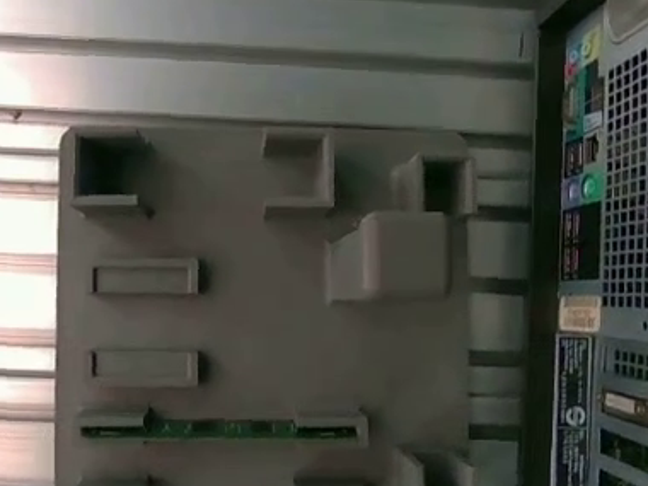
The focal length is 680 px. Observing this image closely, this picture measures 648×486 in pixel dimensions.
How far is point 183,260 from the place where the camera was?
337 millimetres

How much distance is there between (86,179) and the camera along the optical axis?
31.9cm

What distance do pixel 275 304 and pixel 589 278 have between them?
6.03 inches

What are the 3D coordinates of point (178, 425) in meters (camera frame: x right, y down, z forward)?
(-0.074, 0.093, 0.335)

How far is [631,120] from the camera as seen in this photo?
1.020 ft

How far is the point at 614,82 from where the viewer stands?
0.32m

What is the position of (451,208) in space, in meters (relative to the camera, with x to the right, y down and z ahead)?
(0.063, -0.017, 0.351)

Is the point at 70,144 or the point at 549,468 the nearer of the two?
the point at 70,144

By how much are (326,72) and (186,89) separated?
0.08 m

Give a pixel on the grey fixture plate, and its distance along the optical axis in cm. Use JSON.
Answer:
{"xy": [220, 212], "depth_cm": 35.3}

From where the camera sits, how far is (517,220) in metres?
0.38

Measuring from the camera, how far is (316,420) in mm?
329

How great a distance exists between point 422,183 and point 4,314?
22.6 centimetres

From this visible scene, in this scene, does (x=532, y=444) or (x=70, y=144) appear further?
(x=532, y=444)

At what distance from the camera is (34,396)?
34.1 centimetres

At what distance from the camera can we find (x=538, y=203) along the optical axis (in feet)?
1.20

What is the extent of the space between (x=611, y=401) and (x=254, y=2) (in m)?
0.27

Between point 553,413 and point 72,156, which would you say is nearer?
point 72,156
